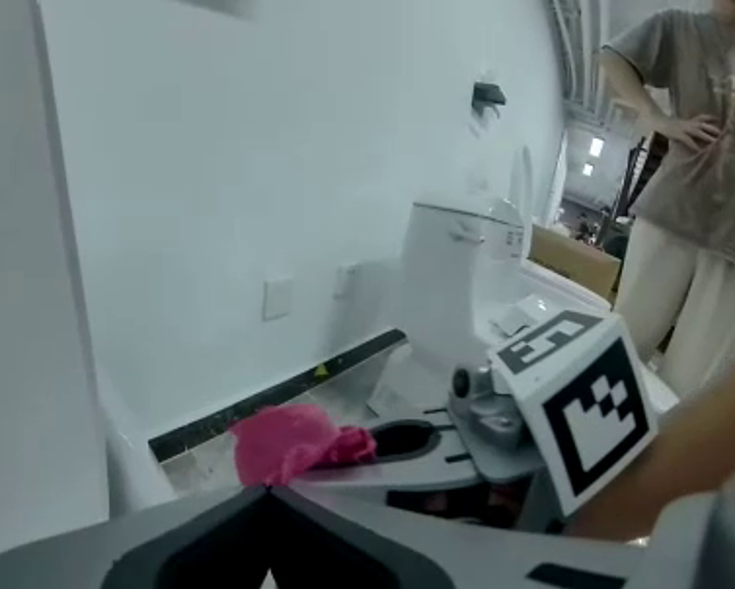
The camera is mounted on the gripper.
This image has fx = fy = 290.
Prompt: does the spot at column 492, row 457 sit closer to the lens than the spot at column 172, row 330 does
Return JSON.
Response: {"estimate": true}

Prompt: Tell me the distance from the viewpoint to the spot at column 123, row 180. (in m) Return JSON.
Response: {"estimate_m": 0.305}

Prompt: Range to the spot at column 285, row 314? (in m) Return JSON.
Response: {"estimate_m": 0.673}

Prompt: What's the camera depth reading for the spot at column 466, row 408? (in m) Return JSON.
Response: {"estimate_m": 0.175}

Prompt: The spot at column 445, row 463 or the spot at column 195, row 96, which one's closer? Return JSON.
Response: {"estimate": "spot at column 445, row 463"}

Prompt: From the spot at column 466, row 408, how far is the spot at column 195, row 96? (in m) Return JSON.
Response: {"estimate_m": 0.501}

